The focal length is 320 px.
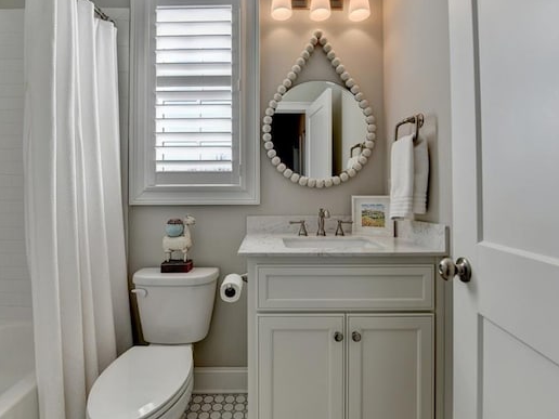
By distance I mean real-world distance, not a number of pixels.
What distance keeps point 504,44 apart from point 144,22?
73.8 inches

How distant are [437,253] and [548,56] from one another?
84 centimetres

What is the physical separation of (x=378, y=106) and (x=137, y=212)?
1.54m

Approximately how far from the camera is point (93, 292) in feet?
4.95

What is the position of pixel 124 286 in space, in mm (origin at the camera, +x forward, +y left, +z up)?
(1730, 843, -416)

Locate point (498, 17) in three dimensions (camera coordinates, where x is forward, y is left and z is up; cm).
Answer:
(69, -46, 41)

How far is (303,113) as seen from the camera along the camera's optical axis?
74.3 inches

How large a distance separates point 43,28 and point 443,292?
184 cm

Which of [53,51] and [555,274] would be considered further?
[53,51]

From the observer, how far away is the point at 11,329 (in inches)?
61.4

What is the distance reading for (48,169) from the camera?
1.20m

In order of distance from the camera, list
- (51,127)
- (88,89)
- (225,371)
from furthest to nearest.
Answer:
(225,371) → (88,89) → (51,127)

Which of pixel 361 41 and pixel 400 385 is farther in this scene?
pixel 361 41

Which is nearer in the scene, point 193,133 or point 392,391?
point 392,391

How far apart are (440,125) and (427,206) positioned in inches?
13.7

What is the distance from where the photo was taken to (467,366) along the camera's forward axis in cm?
82

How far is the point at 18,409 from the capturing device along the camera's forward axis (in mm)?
1122

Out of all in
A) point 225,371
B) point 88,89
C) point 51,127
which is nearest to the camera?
point 51,127

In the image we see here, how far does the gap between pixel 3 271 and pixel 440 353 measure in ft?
6.78

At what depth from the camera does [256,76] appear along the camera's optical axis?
1.86m

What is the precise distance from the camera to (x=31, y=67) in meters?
1.21

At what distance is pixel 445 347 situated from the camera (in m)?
1.26

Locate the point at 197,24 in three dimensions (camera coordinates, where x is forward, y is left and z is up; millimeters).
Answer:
(1857, 475, 1074)
